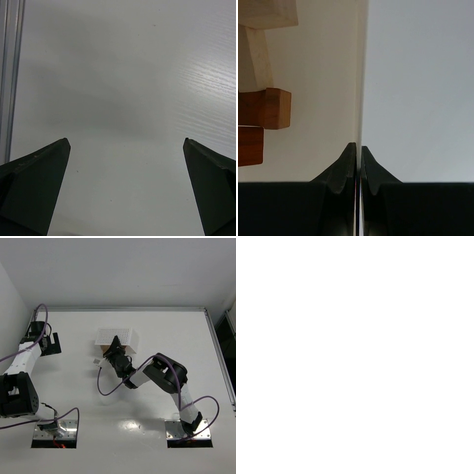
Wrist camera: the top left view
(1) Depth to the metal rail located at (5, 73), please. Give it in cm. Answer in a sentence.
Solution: The metal rail located at (5, 73) sits 27.7 cm from the camera.
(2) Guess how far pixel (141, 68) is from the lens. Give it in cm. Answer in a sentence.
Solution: Pixel (141, 68) is at a depth of 23.9 cm.
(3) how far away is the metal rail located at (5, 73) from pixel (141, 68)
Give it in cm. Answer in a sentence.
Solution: The direct distance between pixel (141, 68) and the metal rail located at (5, 73) works out to 18.8 cm.
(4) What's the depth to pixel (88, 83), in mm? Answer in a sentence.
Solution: In this image, the depth of pixel (88, 83) is roughly 257 mm.
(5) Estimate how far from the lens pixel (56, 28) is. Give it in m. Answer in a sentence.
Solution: Seen from the camera, pixel (56, 28) lies at a depth of 0.245 m.
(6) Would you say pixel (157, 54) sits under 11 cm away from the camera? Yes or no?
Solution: no
